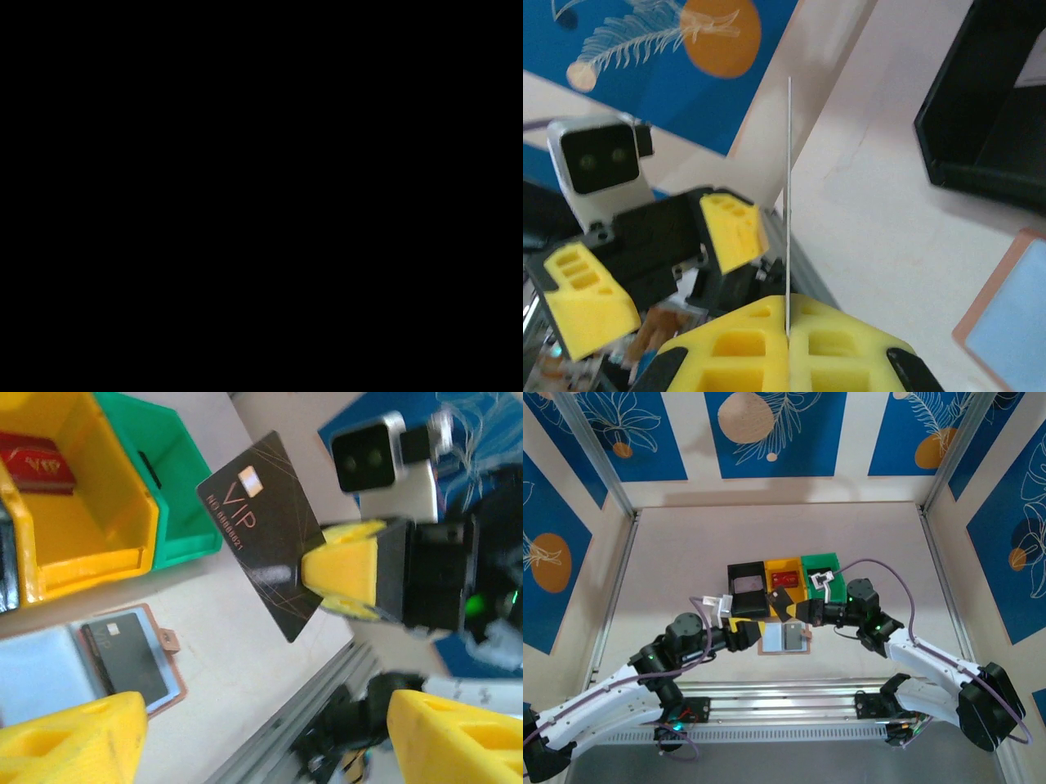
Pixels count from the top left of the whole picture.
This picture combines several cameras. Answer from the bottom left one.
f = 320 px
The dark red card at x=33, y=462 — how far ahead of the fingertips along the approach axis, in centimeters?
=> About 25 centimeters.
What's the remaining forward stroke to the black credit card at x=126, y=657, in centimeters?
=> About 16 centimeters.
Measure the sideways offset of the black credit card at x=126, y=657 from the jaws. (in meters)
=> Left: 0.12 meters.
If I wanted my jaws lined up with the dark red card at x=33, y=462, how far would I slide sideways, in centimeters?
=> Left: 22 centimeters.
